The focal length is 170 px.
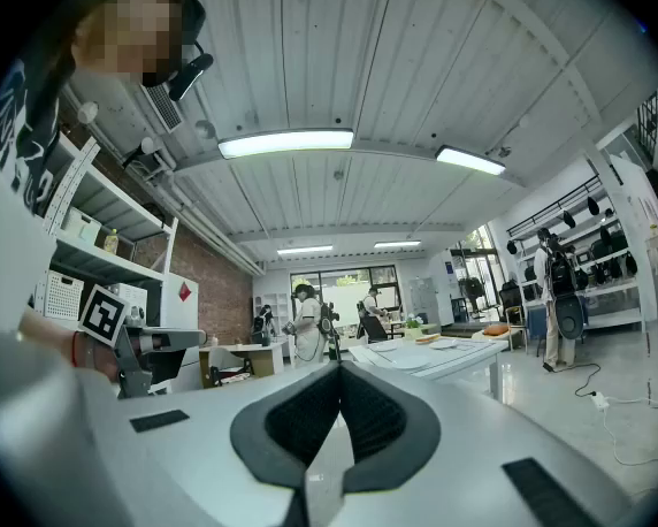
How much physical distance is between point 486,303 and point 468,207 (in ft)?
12.830

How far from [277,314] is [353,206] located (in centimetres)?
333.8

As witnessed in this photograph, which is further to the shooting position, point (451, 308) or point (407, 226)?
point (451, 308)

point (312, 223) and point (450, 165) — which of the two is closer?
point (450, 165)

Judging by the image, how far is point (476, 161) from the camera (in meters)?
1.519

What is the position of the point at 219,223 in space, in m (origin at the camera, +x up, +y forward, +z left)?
(0.770, 2.991, 2.083)

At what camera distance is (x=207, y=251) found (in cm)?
283.3

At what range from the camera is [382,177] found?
2.360m

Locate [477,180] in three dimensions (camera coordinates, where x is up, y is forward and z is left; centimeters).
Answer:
(148.1, 222.0, -250.2)

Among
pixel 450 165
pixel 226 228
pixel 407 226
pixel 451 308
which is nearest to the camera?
pixel 450 165

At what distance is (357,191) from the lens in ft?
8.660

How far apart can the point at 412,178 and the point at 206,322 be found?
4.034 meters

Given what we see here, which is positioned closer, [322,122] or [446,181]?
[322,122]

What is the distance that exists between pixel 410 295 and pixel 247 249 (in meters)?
4.622

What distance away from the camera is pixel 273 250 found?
4.371 m

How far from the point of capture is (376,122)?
1547mm

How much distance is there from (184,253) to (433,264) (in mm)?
6249

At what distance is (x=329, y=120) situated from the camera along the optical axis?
4.984 ft

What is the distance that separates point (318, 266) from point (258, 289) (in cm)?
188.3

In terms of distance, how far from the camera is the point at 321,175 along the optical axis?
89.27 inches

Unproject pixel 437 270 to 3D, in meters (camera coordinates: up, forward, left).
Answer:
(-0.206, 4.984, -3.510)

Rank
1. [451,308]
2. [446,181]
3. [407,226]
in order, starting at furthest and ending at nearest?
[451,308]
[407,226]
[446,181]

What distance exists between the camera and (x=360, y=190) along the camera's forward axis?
2617 mm
